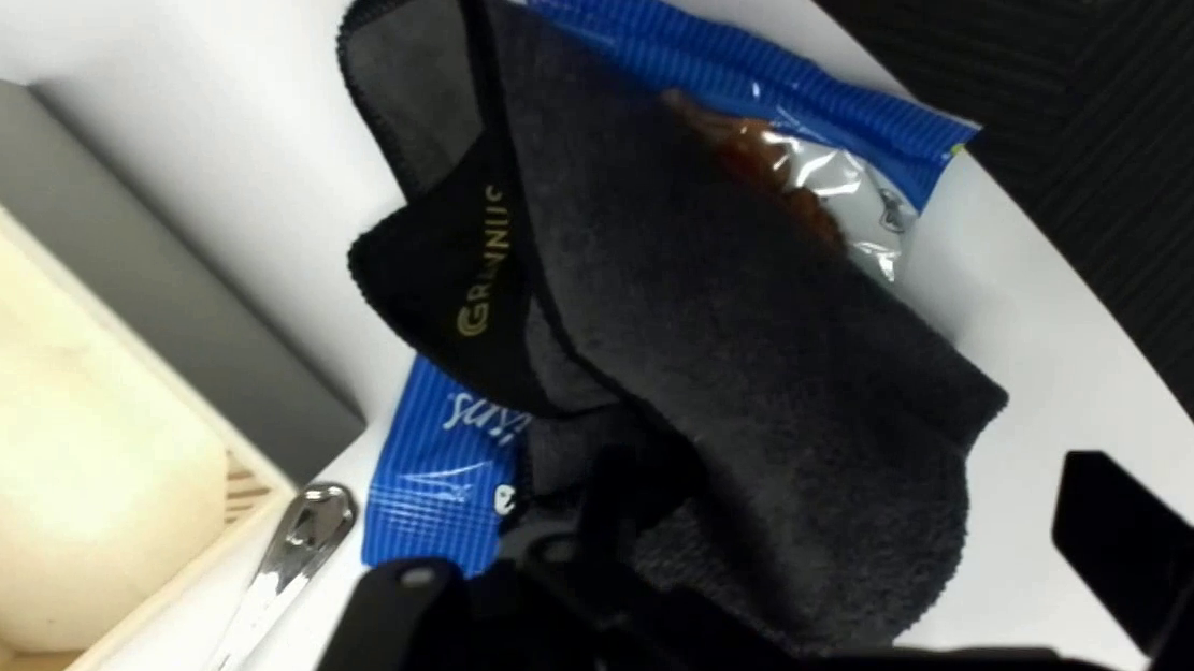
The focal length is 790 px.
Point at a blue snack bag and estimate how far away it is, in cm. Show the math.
Pixel: (442, 493)
Opposite edges: (381, 456), (514, 502)
Span in pixels = √((514 - 381)² + (502 - 456)²) = 141 px
Actual span ≈ 4.3 cm
Depth = focal length · actual span / span in pixels = 790 · 4.3 / 141 = 24.1 cm
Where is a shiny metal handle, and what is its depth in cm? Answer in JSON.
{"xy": [317, 520], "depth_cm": 24.9}
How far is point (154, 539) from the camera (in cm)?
24.5
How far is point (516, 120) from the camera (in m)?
0.193
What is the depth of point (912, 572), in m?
0.197
